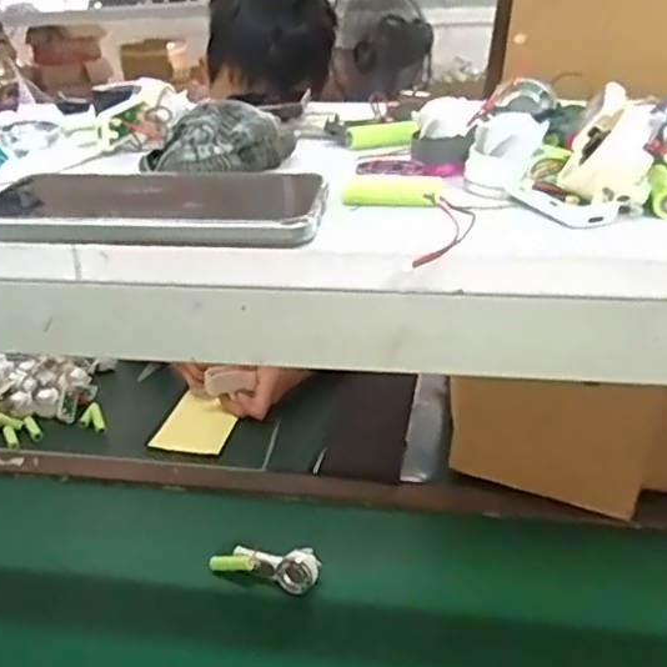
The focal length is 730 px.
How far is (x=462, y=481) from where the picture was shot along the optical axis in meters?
0.933

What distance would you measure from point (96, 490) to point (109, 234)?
650mm

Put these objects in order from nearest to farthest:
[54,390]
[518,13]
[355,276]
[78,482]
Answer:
[355,276]
[518,13]
[78,482]
[54,390]

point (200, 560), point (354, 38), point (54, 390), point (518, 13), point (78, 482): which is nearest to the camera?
point (518, 13)

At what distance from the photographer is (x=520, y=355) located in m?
0.333

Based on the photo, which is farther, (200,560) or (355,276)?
(200,560)

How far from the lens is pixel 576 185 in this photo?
336 mm

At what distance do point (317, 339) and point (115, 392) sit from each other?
2.802 feet

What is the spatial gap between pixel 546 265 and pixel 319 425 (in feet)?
2.335

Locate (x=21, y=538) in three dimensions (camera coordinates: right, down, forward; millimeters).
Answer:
(-379, 250, 844)

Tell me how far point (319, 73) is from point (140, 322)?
0.773m

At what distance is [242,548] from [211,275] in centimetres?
50.4

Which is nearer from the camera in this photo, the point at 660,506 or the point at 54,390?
the point at 660,506

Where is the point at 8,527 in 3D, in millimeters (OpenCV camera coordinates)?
(-401, 239, 853)

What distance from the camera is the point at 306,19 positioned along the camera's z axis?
0.957m

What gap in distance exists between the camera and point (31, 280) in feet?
1.087

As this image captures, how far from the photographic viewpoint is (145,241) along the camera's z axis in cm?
32.4

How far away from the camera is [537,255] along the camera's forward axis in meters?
0.314

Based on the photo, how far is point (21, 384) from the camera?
3.377ft

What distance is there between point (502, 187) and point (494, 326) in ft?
0.295

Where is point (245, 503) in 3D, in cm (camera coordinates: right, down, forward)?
(-10.8, 20.8, 87.4)

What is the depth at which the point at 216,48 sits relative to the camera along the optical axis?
3.287ft

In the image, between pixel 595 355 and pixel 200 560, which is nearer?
pixel 595 355
